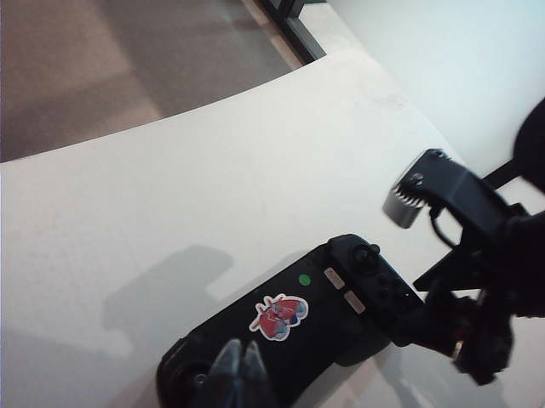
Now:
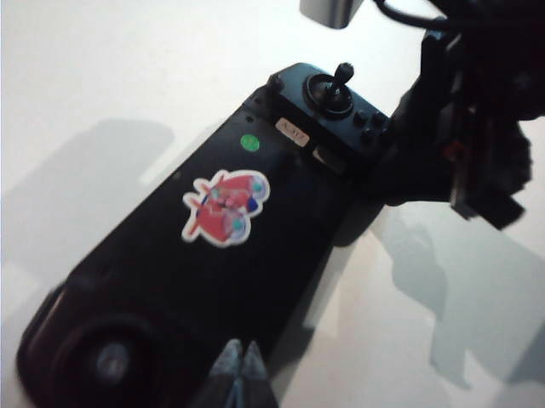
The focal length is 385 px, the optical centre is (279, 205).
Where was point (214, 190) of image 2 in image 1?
[274, 305]
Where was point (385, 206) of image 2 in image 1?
[391, 343]
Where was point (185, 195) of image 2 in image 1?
[257, 304]
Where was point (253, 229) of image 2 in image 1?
[290, 334]
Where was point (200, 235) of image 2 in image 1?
[258, 330]
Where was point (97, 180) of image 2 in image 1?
[212, 276]
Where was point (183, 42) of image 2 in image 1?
[285, 197]
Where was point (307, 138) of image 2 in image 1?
[343, 284]
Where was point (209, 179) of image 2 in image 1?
[273, 298]
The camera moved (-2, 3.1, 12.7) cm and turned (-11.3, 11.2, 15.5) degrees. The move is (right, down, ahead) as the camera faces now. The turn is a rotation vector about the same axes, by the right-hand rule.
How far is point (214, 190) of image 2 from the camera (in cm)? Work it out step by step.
In image 1: (274, 305)
Lens distortion: small
Without the rotation = (274, 305) rotated by (11.3, -11.2, -15.5) degrees = (216, 236)
Disparity in y = 236 − 190 = 46 px
Pixels from centre = 236 − 205 = 31 px
Depth = (focal length × move down − pixels from centre × move ahead) ÷ disparity = (385 × 3.1 − 31 × 12.7) ÷ 46 = (1193.5 − 393.7) ÷ 46 = 799.8 ÷ 46 = 17.4 cm
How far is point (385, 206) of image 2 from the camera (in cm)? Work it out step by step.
In image 1: (391, 343)
Lens distortion: small
Without the rotation = (391, 343) rotated by (11.3, -11.2, -15.5) degrees = (331, 237)
Disparity in x = 331 − 385 = -54 px
Pixels from centre = 331 − 279 = 52 px
Depth = (focal length × move right − pixels from centre × move ahead) ÷ disparity = (385 × (-2) − 52 × 12.7) ÷ (-54) = (-770 − 660.4) ÷ (-54) = -1430.4 ÷ (-54) = 26.5 cm
